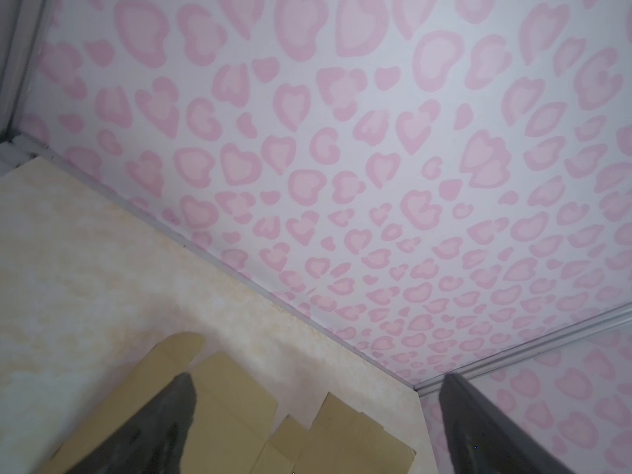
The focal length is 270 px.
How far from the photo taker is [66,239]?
0.376 meters

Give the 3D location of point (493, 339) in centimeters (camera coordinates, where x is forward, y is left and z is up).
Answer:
(77.8, -52.4, -28.3)

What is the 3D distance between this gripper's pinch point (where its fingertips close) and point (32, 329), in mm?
390

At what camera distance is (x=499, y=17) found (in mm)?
352

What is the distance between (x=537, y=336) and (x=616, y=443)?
0.240m

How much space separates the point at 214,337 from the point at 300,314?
0.255 meters

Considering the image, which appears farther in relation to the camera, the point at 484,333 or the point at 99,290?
the point at 484,333

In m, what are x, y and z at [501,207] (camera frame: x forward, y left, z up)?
(0.523, -0.367, 0.054)

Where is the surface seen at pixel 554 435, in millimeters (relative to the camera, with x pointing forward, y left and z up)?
(669, -606, -469)

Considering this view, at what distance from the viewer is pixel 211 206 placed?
1.662 ft

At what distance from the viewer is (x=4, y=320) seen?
0.955ft

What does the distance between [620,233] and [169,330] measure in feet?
2.938

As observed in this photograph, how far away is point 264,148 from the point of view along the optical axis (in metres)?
0.444

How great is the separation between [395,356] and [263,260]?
0.533 m

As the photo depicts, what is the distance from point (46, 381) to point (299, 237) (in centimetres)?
39.8

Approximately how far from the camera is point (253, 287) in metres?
0.610

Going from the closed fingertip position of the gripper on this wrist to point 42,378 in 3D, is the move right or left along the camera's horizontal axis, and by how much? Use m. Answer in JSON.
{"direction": "left", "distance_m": 0.299}

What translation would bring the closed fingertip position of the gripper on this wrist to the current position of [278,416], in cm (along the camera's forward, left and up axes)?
(38.0, 6.7, -24.9)

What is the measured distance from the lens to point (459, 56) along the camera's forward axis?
14.79 inches

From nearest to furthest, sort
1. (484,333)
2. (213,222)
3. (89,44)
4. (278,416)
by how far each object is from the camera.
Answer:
(89,44), (278,416), (213,222), (484,333)

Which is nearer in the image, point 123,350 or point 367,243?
point 123,350

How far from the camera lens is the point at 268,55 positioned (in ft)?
1.207

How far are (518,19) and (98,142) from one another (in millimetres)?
642

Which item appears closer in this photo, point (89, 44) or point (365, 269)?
point (89, 44)

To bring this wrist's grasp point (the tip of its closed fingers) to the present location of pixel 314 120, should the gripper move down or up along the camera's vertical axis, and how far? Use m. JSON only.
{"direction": "up", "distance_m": 0.223}

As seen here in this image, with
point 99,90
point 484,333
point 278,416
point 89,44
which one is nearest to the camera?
point 89,44

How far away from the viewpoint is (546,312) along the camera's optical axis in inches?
27.71
